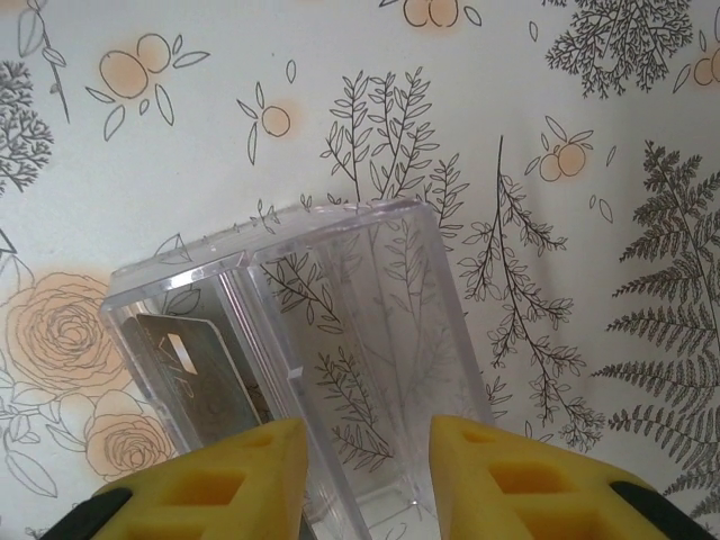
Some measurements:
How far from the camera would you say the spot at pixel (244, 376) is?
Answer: 14.0 cm, roughly.
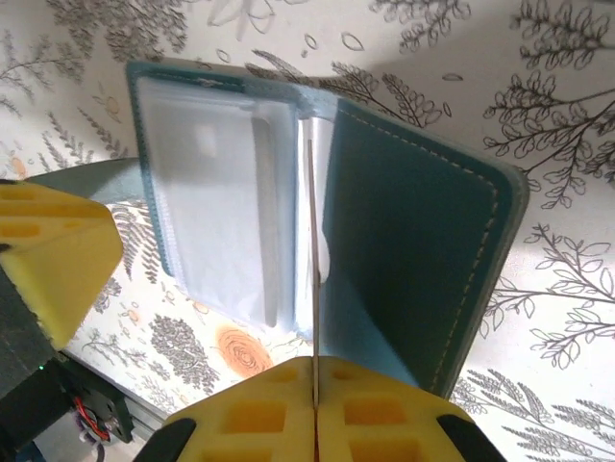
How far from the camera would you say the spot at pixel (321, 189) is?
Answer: 12.1 cm, roughly.
